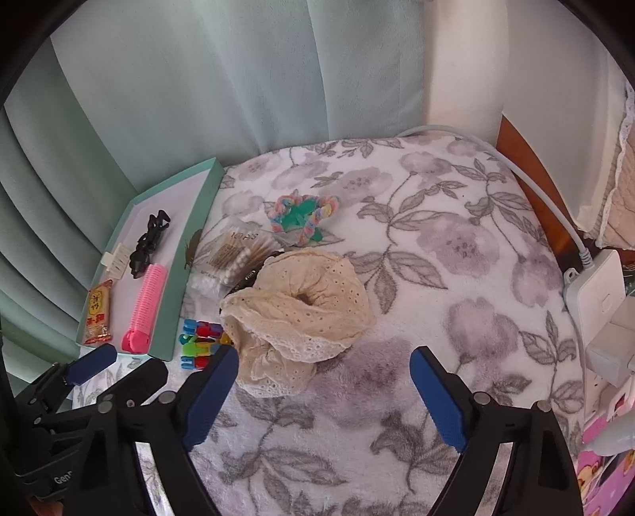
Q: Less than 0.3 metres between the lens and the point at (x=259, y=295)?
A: Yes.
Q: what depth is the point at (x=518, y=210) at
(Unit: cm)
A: About 18.5 centimetres.
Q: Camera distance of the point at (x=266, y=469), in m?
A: About 0.134 metres.
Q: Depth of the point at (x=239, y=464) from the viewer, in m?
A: About 0.138 metres.
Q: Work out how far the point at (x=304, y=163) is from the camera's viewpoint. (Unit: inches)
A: About 11.4 inches.
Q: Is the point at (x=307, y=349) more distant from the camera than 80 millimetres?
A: Yes.
